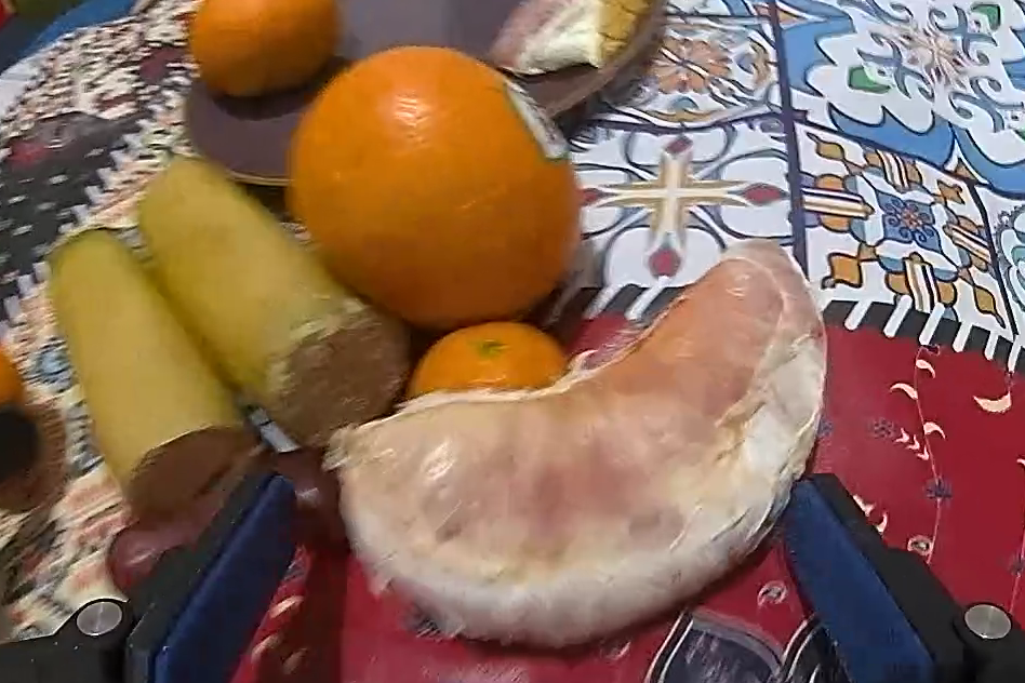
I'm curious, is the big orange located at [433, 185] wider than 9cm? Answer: No
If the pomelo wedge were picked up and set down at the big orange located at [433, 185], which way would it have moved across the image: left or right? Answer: Left
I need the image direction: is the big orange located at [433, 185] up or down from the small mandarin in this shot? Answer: Up
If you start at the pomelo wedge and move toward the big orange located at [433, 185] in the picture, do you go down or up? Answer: Up
